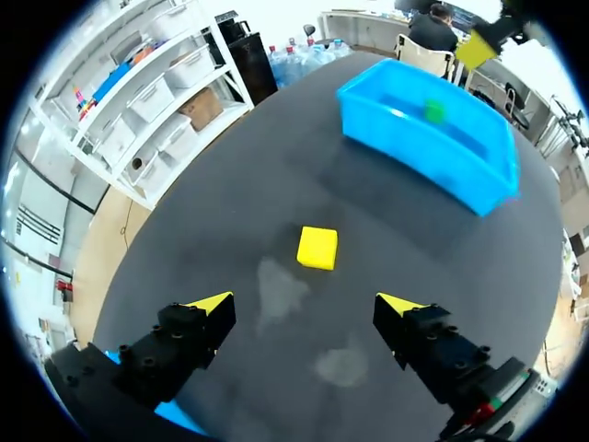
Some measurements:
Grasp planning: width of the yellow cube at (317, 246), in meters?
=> 0.031
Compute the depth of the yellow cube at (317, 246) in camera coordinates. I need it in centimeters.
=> 16.5
